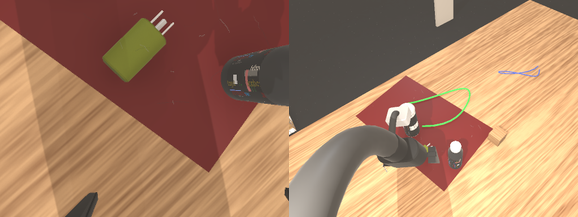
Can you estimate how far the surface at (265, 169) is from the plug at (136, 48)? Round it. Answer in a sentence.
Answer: The surface at (265, 169) lies at a distance from the plug at (136, 48) of about 7 in.
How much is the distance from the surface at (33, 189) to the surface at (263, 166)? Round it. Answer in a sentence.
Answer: The real-world distance between the surface at (33, 189) and the surface at (263, 166) is approximately 8 in.
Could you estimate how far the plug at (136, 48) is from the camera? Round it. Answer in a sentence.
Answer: From where the picture was taken, the plug at (136, 48) is about 8 in away.
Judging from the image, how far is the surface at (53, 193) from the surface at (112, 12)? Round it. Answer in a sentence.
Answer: As the crow flies, the surface at (53, 193) to the surface at (112, 12) is 6 in.
